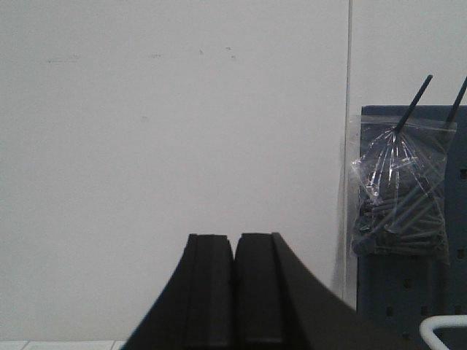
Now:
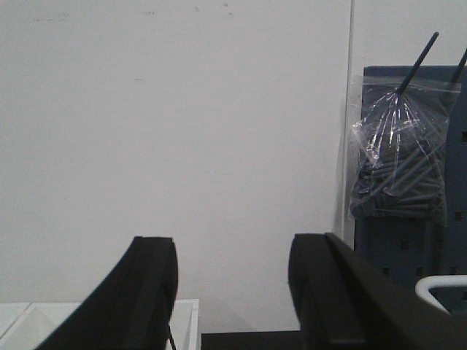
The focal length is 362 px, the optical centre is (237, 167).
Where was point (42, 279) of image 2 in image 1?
[41, 316]
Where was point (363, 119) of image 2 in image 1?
[361, 157]
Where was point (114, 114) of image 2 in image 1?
[119, 150]
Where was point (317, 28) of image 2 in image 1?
[315, 70]
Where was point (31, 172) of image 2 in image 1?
[35, 207]
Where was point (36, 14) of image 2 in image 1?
[49, 56]
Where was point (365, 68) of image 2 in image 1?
[362, 108]
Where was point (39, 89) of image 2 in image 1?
[47, 126]
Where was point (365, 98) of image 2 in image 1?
[363, 136]
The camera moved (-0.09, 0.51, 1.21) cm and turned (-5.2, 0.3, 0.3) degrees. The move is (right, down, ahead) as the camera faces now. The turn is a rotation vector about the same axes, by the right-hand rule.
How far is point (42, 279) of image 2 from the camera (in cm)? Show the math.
In image 1: (41, 316)
Lens distortion: small
Without the rotation = (41, 316) rotated by (5.2, -0.3, -0.3) degrees = (46, 280)
Parallax in x = 46 - 42 = 4 px, too small to triangulate
Depth by eye ~ 74.6 cm
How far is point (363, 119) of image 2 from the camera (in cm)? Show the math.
In image 1: (361, 157)
Lens distortion: small
Without the rotation = (361, 157) rotated by (5.2, -0.3, -0.3) degrees = (360, 123)
Parallax in y = 123 - 119 = 4 px, too small to triangulate
Depth by eye ~ 68.8 cm
